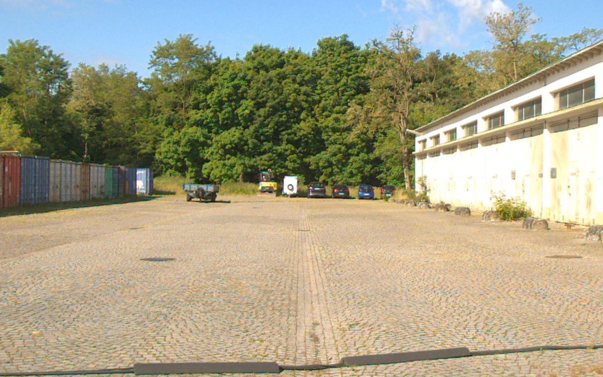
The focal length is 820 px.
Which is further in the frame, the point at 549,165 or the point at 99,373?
the point at 549,165

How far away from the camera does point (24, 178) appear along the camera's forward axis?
140 ft

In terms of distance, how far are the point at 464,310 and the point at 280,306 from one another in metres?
2.34

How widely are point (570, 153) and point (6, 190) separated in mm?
25944

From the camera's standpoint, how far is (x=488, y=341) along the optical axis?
8.07m

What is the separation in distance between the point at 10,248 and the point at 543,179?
21286mm

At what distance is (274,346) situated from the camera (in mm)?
7933

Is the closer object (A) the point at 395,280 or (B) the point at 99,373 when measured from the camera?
(B) the point at 99,373

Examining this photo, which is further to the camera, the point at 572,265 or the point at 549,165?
the point at 549,165

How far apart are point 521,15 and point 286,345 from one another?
69914mm

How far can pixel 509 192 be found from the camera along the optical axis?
1509 inches

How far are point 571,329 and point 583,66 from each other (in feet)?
70.5

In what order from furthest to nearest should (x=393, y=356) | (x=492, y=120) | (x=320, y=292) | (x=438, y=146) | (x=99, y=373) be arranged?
(x=438, y=146)
(x=492, y=120)
(x=320, y=292)
(x=393, y=356)
(x=99, y=373)

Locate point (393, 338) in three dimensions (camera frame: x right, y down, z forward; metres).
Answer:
(0.94, 1.47, 8.43)

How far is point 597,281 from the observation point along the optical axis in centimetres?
1229

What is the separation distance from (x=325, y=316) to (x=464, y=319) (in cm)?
168

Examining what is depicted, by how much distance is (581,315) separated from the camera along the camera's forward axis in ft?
30.8

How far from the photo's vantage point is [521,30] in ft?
236

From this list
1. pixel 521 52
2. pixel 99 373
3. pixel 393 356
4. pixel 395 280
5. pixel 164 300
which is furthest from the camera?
pixel 521 52

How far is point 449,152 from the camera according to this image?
54.1 meters

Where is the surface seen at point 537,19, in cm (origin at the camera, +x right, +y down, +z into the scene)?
(2084, -1423, 7250)

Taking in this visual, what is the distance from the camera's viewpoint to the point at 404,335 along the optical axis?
8473 millimetres

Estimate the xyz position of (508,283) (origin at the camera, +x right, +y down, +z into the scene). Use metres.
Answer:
(3.12, 1.36, 12.39)
